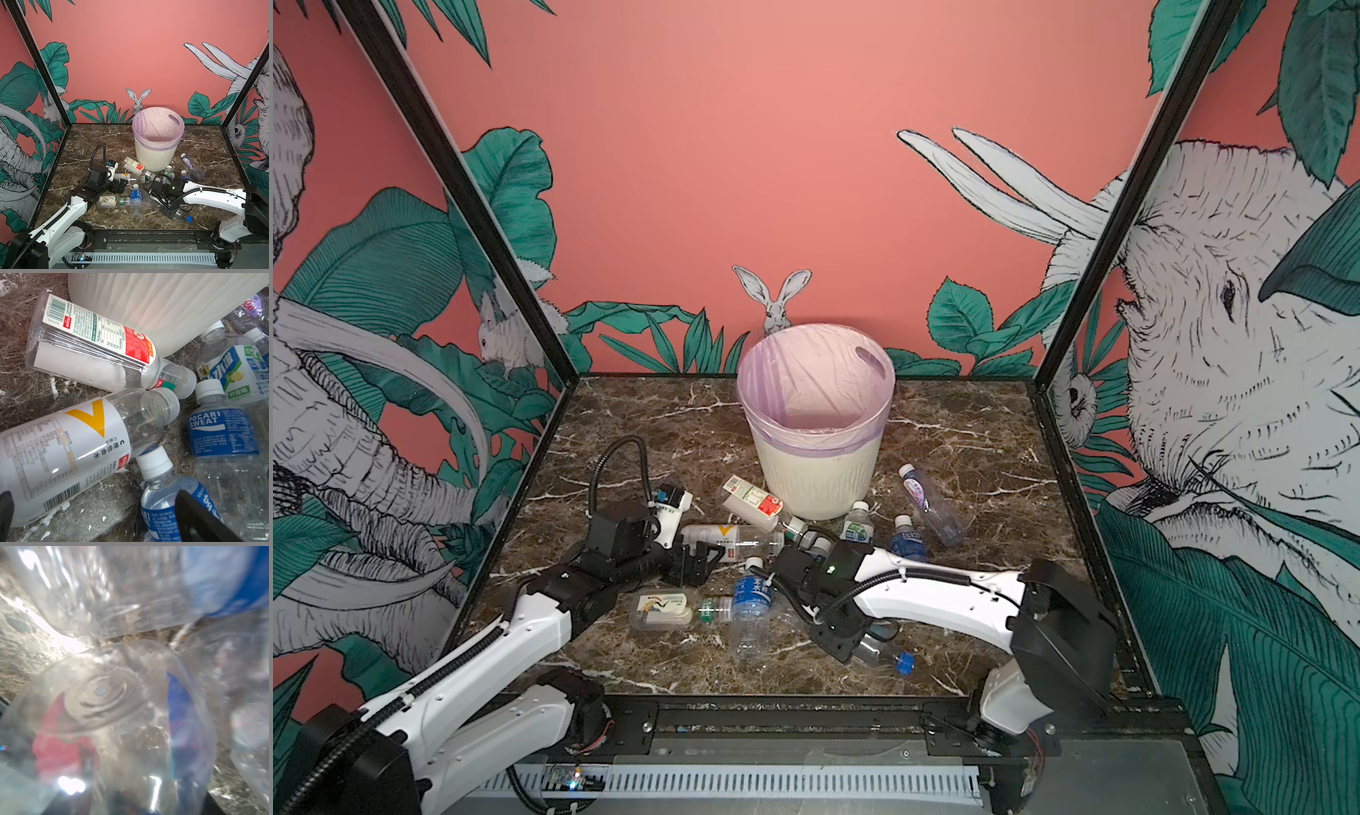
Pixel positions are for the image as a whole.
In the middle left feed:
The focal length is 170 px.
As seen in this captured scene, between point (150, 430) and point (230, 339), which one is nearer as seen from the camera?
point (150, 430)

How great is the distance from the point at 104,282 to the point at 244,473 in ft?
0.745

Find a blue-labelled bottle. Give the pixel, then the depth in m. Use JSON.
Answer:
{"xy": [168, 508], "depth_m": 0.160}

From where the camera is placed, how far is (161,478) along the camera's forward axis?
0.177 metres

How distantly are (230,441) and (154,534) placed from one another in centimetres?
11.5

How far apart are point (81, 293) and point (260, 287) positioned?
7.17 inches

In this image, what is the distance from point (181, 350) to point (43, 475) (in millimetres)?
283

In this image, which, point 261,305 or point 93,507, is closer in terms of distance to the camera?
point 93,507

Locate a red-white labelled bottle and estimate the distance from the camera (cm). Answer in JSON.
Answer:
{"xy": [91, 343], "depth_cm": 15.0}

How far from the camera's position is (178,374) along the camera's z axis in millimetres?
231

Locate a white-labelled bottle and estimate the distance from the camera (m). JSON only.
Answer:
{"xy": [64, 449], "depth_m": 0.113}

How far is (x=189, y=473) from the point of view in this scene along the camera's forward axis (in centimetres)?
24.7

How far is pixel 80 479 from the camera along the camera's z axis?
121 millimetres

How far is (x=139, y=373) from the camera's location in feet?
0.604

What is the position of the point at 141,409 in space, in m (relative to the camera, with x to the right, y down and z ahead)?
(0.005, 0.001, 0.171)

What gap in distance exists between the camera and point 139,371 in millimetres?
182

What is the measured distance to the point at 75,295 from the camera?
215 mm

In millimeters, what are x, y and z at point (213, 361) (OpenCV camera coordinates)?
(109, -63, 284)

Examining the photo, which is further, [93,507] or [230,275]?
[93,507]

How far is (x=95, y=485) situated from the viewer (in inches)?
7.23
